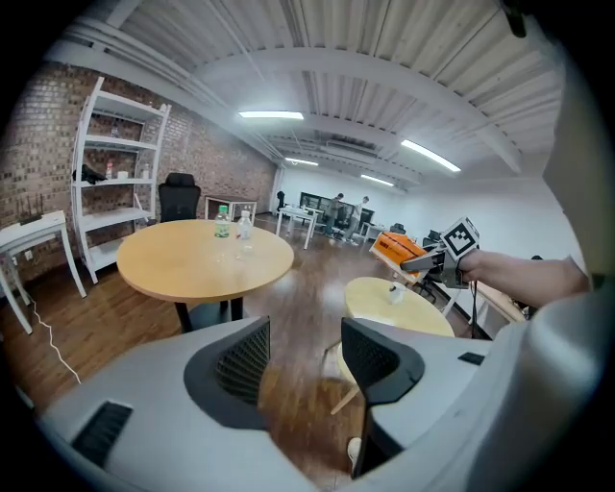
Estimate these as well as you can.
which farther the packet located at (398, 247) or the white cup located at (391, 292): The white cup.
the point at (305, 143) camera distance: 12.7 ft.
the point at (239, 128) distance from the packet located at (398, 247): 14.8 ft.
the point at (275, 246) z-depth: 3.0 ft.
